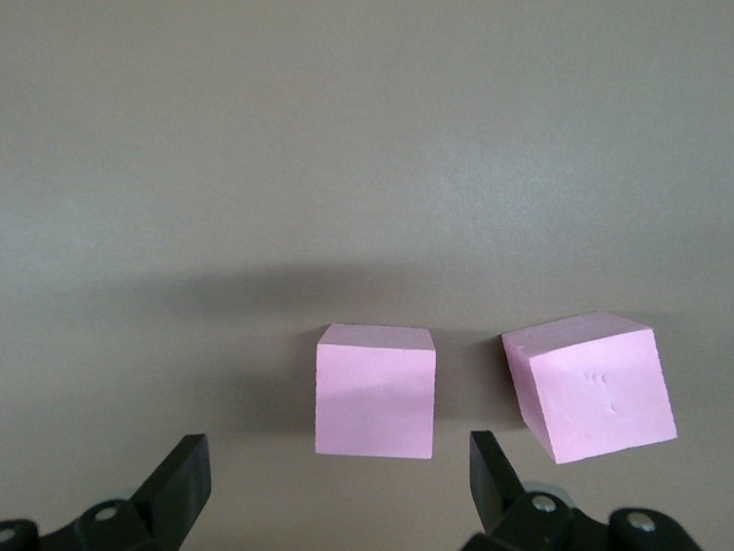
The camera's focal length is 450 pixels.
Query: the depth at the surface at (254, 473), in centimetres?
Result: 29.7 cm or so.
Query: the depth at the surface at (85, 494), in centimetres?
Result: 30.5 cm or so.
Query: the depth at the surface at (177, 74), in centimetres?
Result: 28.0 cm or so.
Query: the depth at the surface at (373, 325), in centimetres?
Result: 28.5 cm or so.
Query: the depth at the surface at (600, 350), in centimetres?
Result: 22.0 cm or so.
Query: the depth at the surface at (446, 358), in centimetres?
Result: 28.3 cm or so.
